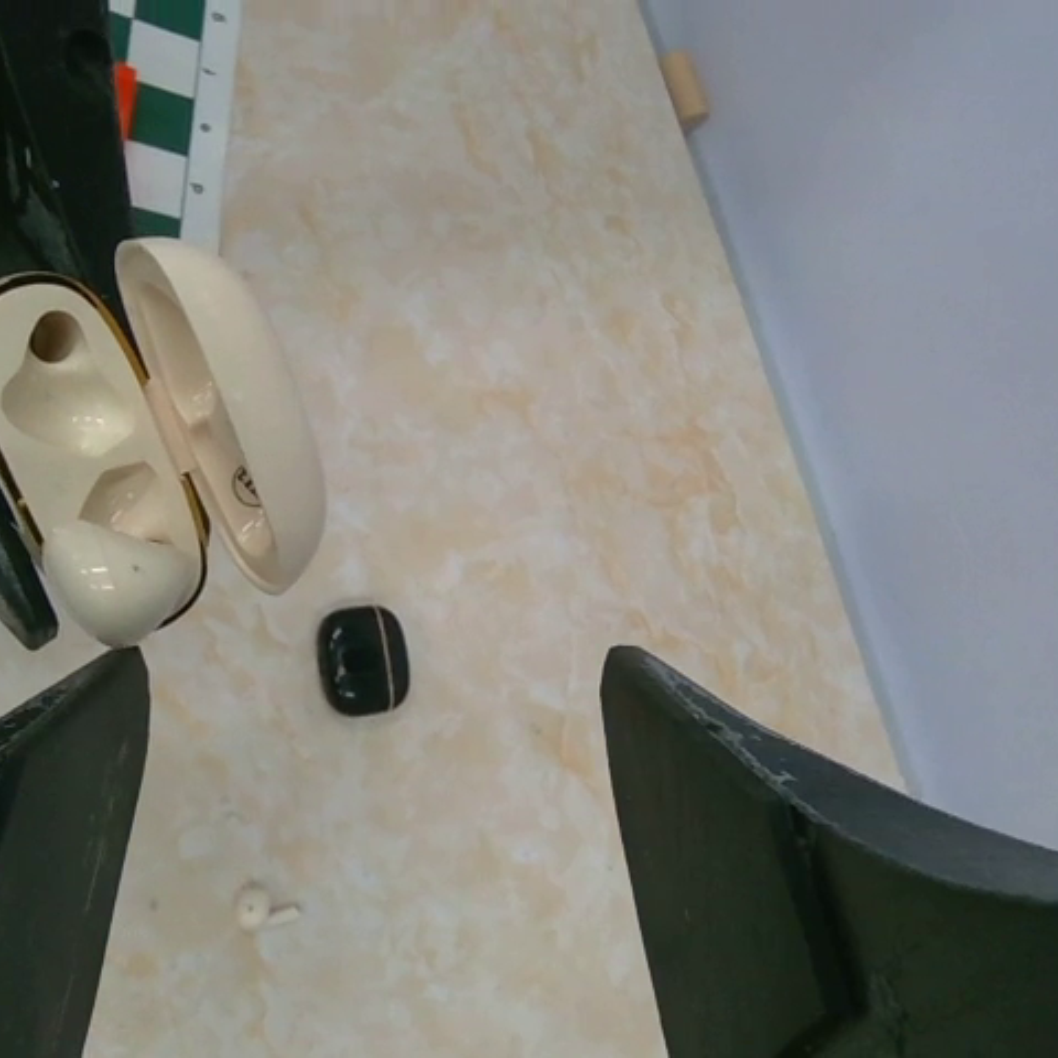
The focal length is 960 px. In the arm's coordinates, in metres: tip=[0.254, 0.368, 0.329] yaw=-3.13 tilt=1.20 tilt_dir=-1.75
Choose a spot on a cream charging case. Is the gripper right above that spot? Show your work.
Cream charging case: at (144, 441)
Going straight down, the gripper lands at: (69, 762)
Offset right in the image ≈ -0.040 m (measured parallel to the ground, though from here the point appears right of the landing spot)
Offset up in the image ≈ 0.028 m
Image right, in the arm's axes = (cos(yaw), sin(yaw)) = (cos(-3.13), sin(-3.13)) = (-1.000, -0.012)
Image up, in the arm's axes = (-sin(yaw), cos(yaw)) = (0.012, -1.000)
Move = offset right × image right + offset up × image up = -0.040 × (-1.000, -0.012) + 0.028 × (0.012, -1.000) = (0.040, -0.028) m
Target = tip + move = (0.254, 0.368) + (0.040, -0.028) = (0.294, 0.340) m
Distance to move = √(0.040² + (-0.028)²) = 0.049 m
Lined up (within 0.02 m)? 0.049 ≥ 0.02, so no
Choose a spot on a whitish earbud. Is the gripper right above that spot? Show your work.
Whitish earbud: at (117, 574)
Going straight down, the gripper lands at: (69, 762)
Offset right in the image ≈ -0.042 m (measured parallel to the ground, though from here the point appears right of the landing spot)
Offset up in the image ≈ 0.008 m
Image right, in the arm's axes = (cos(yaw), sin(yaw)) = (cos(-3.13), sin(-3.13)) = (-1.000, -0.012)
Image up, in the arm's axes = (-sin(yaw), cos(yaw)) = (0.012, -1.000)
Move = offset right × image right + offset up × image up = -0.042 × (-1.000, -0.012) + 0.008 × (0.012, -1.000) = (0.042, -0.007) m
Target = tip + move = (0.254, 0.368) + (0.042, -0.007) = (0.296, 0.361) m
Distance to move = √(0.042² + (-0.007)²) = 0.043 m
Lined up (within 0.02 m)? 0.043 ≥ 0.02, so no
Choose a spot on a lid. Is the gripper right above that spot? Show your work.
Lid: at (223, 386)
Going straight down, the gripper lands at: (69, 762)
Offset right in the image ≈ -0.034 m (measured parallel to the ground, though from here the point appears right of the landing spot)
Offset up in the image ≈ 0.030 m
Image right, in the arm's axes = (cos(yaw), sin(yaw)) = (cos(-3.13), sin(-3.13)) = (-1.000, -0.012)
Image up, in the arm's axes = (-sin(yaw), cos(yaw)) = (0.012, -1.000)
Move = offset right × image right + offset up × image up = -0.034 × (-1.000, -0.012) + 0.030 × (0.012, -1.000) = (0.034, -0.030) m
Target = tip + move = (0.254, 0.368) + (0.034, -0.030) = (0.288, 0.338) m
Distance to move = √(0.034² + (-0.030)²) = 0.045 m
Lined up (within 0.02 m)? 0.045 ≥ 0.02, so no
